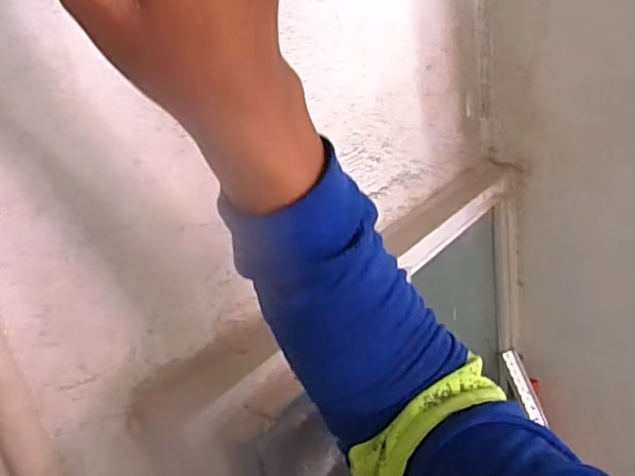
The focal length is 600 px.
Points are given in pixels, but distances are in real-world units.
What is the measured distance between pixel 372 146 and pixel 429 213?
136 mm

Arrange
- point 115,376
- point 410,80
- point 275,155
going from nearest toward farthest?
point 275,155 → point 115,376 → point 410,80

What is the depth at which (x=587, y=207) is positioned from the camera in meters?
0.90

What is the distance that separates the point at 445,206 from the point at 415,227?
71 millimetres

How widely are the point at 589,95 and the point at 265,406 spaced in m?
0.64

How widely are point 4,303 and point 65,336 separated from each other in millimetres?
53

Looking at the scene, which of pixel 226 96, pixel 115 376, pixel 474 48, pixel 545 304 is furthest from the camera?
pixel 545 304

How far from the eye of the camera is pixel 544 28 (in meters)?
0.82

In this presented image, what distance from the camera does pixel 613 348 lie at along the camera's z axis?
3.134 ft

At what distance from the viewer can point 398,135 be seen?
0.77 meters

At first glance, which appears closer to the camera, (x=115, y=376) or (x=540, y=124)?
(x=115, y=376)

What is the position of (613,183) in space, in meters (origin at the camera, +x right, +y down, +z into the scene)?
(0.443, -0.082, 0.856)

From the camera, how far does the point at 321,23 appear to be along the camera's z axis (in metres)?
0.67

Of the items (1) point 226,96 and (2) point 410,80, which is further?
(2) point 410,80

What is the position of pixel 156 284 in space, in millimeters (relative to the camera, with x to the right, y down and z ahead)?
(-130, 38, 508)

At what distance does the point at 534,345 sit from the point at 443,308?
0.23m

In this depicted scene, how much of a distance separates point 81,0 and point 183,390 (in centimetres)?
41.6

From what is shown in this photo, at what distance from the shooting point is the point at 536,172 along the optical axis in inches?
36.50

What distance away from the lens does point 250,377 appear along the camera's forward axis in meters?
0.53

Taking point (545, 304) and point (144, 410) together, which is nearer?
point (144, 410)

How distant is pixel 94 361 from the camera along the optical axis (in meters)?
0.48

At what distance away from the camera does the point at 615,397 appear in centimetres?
97.7

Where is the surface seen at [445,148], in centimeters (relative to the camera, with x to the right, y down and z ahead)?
(19.4, -13.3, 87.4)
